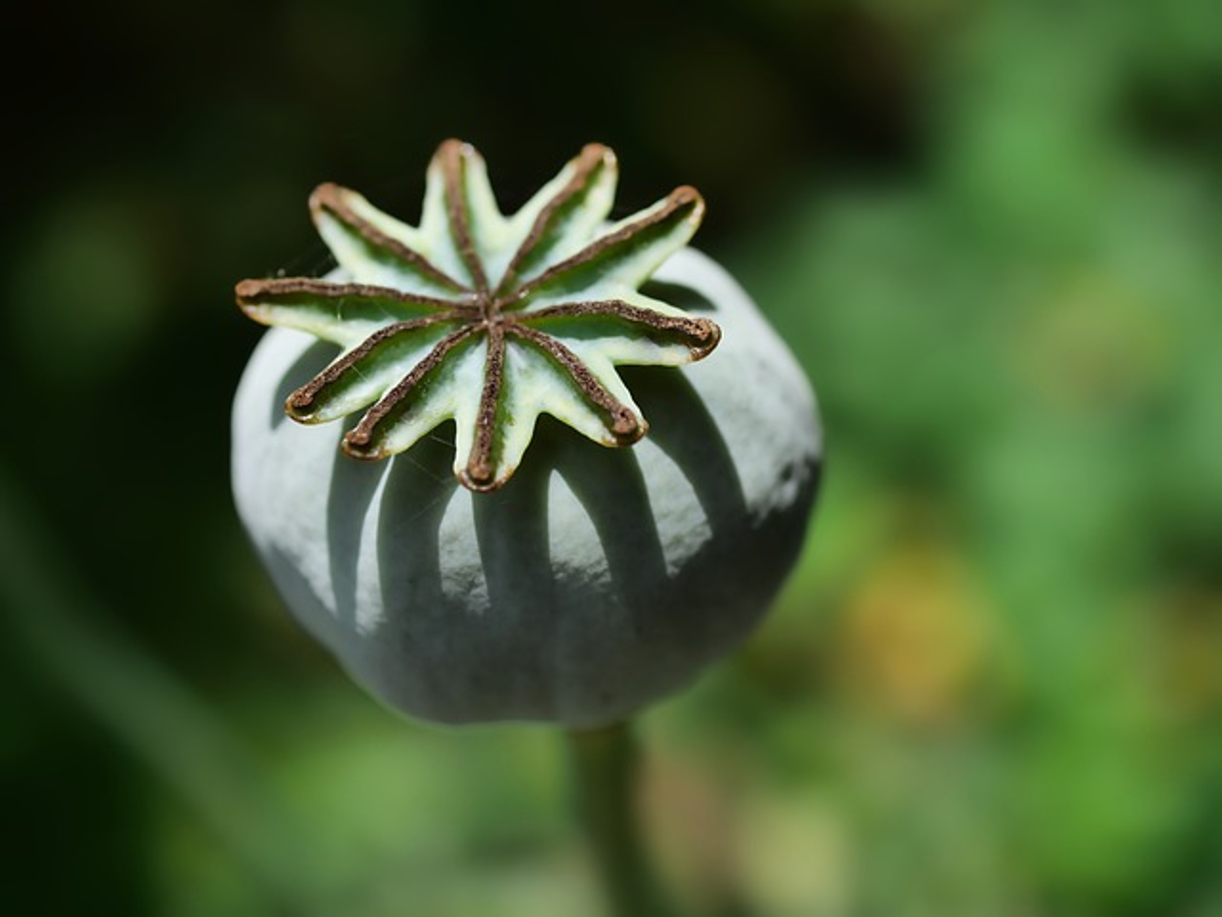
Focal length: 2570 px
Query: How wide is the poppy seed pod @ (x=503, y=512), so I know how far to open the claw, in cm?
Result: 3.5 cm
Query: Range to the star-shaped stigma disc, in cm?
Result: 15.0 cm
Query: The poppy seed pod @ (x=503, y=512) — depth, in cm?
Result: 14.9 cm
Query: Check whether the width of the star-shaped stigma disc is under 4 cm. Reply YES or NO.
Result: YES
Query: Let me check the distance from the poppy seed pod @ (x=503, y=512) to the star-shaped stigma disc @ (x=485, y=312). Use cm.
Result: 1.2 cm
